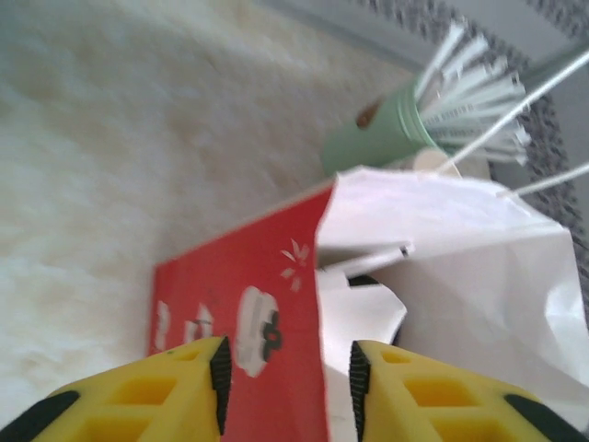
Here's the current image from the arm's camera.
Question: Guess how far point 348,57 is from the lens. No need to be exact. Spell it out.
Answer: five hundred seventy millimetres

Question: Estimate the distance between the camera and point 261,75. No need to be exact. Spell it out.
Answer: four hundred sixty-eight millimetres

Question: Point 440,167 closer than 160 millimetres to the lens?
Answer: no

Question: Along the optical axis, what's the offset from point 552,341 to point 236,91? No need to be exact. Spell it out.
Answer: two hundred twenty-four millimetres

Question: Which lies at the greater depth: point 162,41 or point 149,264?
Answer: point 162,41

